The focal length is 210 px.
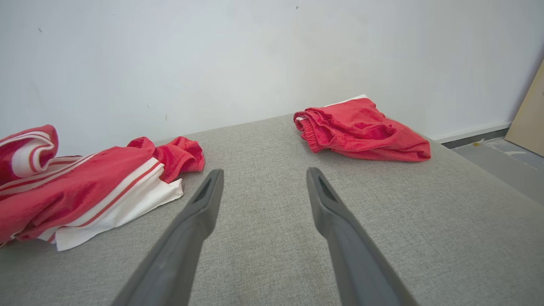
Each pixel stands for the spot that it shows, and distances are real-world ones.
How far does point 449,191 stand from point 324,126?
15.4cm

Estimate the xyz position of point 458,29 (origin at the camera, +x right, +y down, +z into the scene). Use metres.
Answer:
(0.532, -0.395, 0.565)

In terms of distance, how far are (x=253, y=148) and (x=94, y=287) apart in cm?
24.3

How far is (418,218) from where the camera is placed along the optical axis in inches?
7.73

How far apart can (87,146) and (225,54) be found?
45.0cm

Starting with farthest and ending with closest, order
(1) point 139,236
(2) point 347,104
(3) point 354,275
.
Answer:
1. (2) point 347,104
2. (1) point 139,236
3. (3) point 354,275

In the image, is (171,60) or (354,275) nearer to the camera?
(354,275)

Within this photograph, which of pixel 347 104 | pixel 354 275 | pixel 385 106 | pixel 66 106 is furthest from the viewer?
pixel 385 106

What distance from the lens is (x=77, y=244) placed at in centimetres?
20.4

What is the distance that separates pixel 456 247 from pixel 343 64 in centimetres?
52.9

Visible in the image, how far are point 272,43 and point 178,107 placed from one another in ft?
0.950

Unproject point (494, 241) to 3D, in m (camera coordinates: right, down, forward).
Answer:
(0.191, 0.063, 0.169)

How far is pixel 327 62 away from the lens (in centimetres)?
55.4

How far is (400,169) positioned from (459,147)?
77.8 cm

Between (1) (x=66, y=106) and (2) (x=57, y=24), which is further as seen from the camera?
(1) (x=66, y=106)

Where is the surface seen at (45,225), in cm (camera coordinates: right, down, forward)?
(-21.8, 5.6, 19.0)

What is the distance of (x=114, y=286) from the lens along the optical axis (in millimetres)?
170

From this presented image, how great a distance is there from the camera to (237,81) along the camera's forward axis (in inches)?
21.29

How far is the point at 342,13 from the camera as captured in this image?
50.3cm

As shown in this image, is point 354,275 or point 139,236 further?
point 139,236

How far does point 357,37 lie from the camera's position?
1.754ft

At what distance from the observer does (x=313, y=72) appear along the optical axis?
0.562 metres

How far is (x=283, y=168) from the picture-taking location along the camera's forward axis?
10.82 inches
